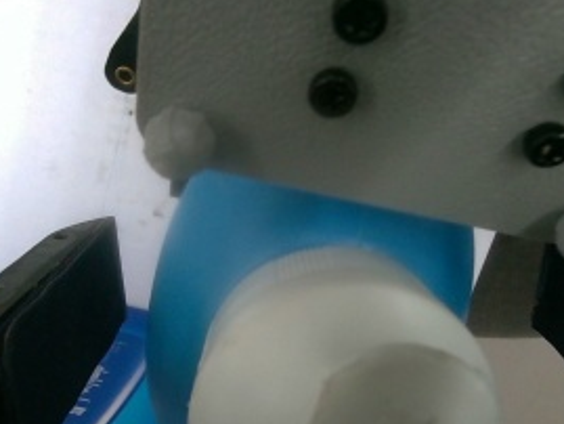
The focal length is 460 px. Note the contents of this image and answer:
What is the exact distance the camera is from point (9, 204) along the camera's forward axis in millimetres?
339

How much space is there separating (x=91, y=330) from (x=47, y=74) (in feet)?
0.916

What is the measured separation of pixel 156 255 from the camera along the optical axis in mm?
352

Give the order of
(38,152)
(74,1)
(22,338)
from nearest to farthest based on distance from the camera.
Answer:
(22,338) < (74,1) < (38,152)

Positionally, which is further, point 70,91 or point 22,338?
point 70,91

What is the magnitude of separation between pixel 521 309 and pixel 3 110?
488 millimetres

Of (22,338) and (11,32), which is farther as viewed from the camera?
(11,32)

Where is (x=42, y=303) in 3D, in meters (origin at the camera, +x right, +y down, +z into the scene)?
(-0.044, 0.017, 0.083)

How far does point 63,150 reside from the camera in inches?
13.06

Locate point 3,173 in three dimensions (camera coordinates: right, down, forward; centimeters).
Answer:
(-20.6, -2.9, 33.3)

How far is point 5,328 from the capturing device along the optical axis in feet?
0.241

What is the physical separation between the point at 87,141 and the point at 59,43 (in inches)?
2.76

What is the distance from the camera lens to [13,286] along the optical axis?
8.4 centimetres

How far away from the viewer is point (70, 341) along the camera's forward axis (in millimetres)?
93

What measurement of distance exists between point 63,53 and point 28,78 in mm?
32

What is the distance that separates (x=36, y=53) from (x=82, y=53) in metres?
0.032

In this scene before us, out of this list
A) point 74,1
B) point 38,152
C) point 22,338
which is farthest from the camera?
point 38,152

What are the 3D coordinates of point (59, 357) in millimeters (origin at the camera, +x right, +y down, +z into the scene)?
(-44, 29, 89)

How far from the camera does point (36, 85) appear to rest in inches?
12.64

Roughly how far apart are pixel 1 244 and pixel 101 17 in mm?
185

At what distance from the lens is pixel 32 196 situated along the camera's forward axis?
1.109ft

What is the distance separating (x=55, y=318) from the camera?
0.287 ft
